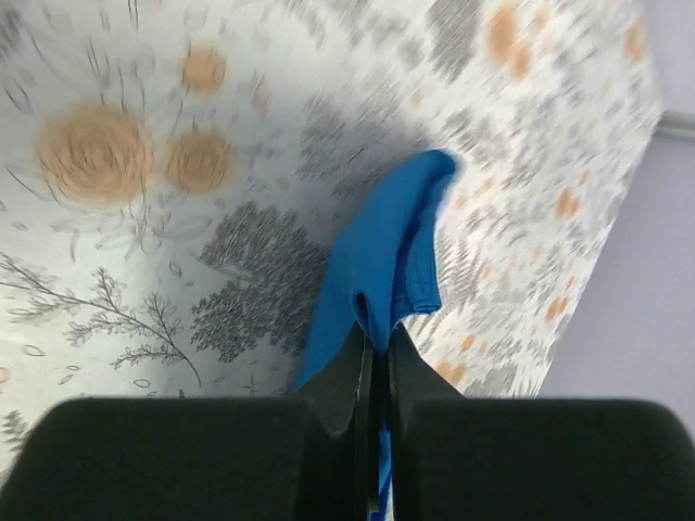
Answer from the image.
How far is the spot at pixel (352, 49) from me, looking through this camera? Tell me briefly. 0.251 m or so.
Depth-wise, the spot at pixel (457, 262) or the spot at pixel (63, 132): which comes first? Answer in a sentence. The spot at pixel (63, 132) is closer to the camera.
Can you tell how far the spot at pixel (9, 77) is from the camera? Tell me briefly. Estimated at 0.162 m.
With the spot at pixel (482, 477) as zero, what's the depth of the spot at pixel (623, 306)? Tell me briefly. Around 0.704 m, I think.
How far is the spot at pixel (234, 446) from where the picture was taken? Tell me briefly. Somewhere near 0.033 m.
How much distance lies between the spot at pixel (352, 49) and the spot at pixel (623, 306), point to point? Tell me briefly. Roughly 0.692 m in a straight line.
